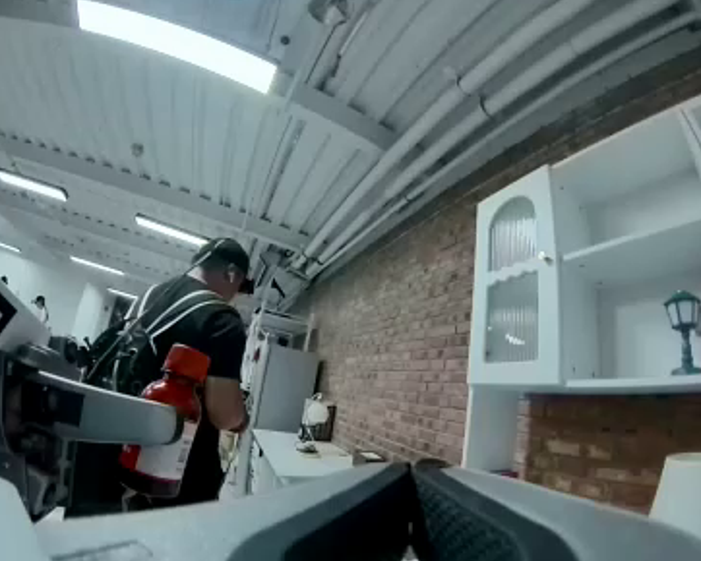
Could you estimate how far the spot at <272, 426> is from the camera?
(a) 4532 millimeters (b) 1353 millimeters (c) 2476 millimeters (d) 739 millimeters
(c)
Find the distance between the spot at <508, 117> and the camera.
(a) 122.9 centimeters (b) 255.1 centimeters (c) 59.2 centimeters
(a)
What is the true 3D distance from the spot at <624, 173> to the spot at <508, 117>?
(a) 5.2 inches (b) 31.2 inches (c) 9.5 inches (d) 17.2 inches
(b)
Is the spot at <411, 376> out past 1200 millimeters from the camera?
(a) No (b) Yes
(b)
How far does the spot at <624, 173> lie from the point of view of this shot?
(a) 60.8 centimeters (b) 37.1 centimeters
(a)
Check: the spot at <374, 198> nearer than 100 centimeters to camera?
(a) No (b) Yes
(a)
